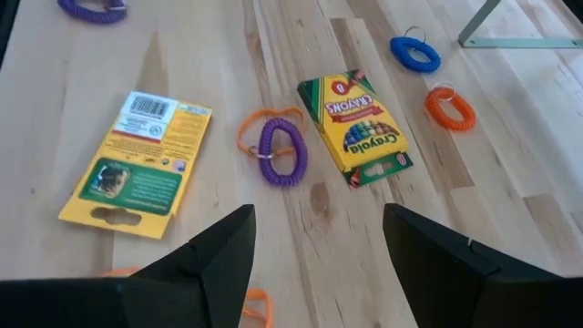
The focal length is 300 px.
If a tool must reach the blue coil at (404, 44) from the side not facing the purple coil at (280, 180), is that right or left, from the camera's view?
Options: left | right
right
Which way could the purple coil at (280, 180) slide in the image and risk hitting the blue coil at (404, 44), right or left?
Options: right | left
right
